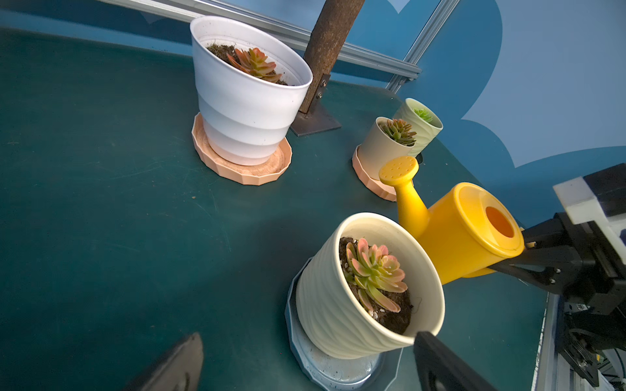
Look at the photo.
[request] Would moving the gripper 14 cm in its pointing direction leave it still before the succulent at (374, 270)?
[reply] no
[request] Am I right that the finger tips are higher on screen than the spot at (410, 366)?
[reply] Yes.
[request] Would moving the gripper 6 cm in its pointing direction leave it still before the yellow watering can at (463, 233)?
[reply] yes
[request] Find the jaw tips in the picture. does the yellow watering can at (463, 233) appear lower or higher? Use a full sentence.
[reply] The yellow watering can at (463, 233) is higher in the picture.
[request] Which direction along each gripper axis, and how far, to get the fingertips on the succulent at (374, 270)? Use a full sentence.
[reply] In the tool frame, the offset from the fingertips to the succulent at (374, 270) is 5.4 cm right, 4.0 cm down and 7.7 cm forward.
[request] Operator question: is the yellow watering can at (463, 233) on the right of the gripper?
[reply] yes
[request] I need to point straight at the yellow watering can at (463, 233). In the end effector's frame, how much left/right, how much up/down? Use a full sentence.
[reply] The sideways and vertical offset from the gripper's axis to the yellow watering can at (463, 233) is 16.0 cm right and 4.0 cm down.
